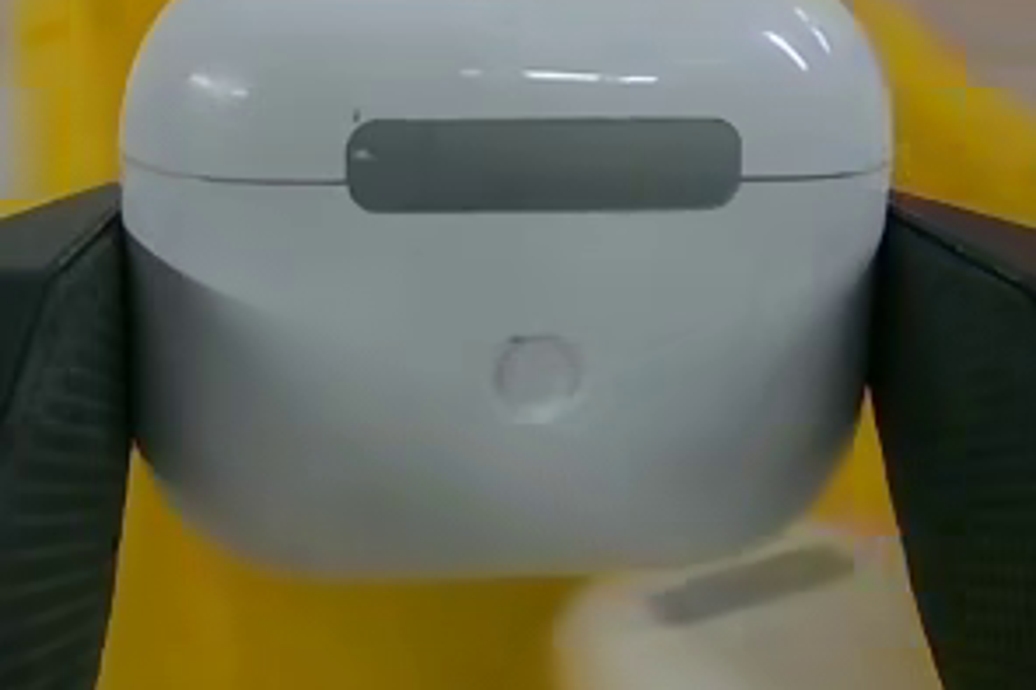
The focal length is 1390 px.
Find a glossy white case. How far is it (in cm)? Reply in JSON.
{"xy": [505, 253], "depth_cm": 8.6}
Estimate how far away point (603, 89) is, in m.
0.086
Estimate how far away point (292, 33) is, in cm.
8.7
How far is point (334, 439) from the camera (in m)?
0.088
